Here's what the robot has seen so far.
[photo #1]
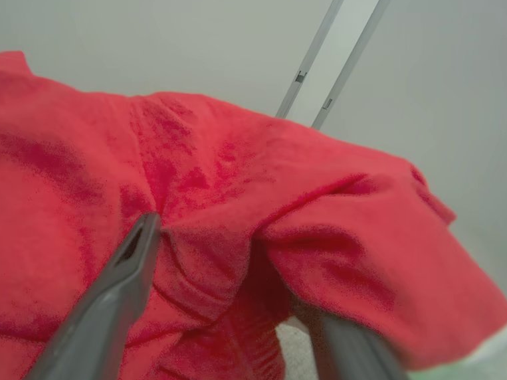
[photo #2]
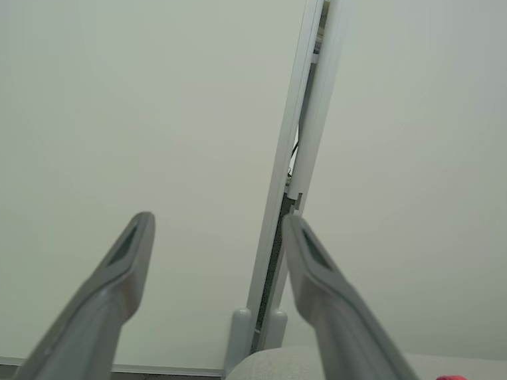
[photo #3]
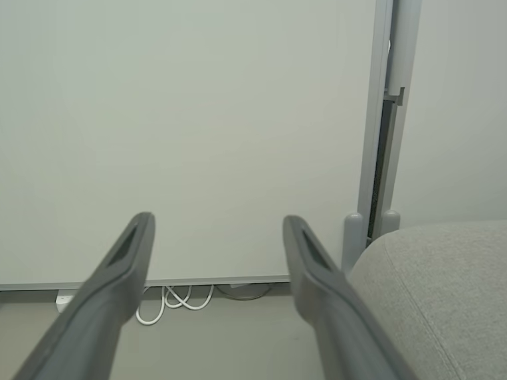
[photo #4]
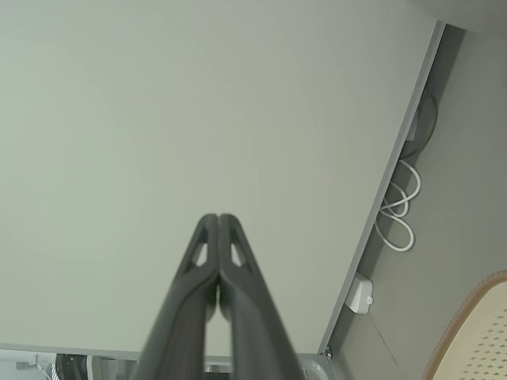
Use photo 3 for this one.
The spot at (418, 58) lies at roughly 62.3 cm from the camera.
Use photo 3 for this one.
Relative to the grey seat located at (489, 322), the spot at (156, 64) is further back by 31.7 cm.
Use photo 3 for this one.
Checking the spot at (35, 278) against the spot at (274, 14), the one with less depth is the spot at (274, 14).
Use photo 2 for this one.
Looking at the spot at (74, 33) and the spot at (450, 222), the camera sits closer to the spot at (74, 33).
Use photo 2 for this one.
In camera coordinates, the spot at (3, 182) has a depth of 52.1 cm.
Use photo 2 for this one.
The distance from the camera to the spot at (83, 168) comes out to 54.4 cm.
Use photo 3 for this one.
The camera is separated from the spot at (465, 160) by 70.1 cm.
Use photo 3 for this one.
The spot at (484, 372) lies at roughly 25.3 cm from the camera.
